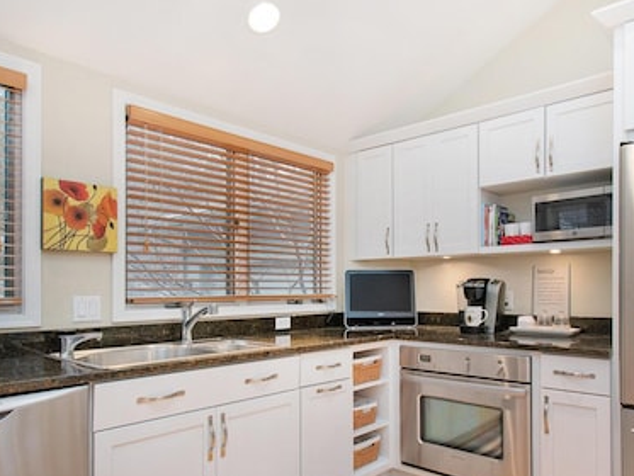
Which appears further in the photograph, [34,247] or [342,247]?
[342,247]

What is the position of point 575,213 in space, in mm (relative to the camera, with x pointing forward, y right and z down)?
(2479, 1373, -129)

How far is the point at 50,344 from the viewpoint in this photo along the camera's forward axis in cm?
219

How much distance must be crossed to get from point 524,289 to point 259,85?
2002mm

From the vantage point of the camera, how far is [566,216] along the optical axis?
250cm

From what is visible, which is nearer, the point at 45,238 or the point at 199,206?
the point at 45,238

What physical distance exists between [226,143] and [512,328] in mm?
1958

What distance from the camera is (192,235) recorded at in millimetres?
2761

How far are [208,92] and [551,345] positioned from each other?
221 centimetres

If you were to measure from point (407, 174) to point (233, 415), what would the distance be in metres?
1.93

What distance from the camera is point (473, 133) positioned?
9.64 ft

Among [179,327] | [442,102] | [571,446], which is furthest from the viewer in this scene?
[442,102]

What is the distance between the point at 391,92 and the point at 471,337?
1.67 meters

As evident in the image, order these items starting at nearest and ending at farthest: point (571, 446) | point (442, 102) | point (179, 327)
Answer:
point (571, 446) → point (179, 327) → point (442, 102)

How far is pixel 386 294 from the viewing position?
3.33 metres

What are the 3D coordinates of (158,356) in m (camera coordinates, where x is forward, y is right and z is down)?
(2.44, -0.76, 0.58)

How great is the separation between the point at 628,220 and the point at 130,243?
2302 millimetres

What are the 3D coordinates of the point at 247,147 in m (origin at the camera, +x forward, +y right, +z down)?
(3.01, -0.40, -0.54)

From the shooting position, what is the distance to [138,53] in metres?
2.43

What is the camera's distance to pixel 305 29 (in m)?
2.62

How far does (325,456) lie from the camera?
8.00 ft

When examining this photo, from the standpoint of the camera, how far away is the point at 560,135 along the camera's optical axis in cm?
256

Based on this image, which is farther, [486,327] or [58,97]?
[486,327]
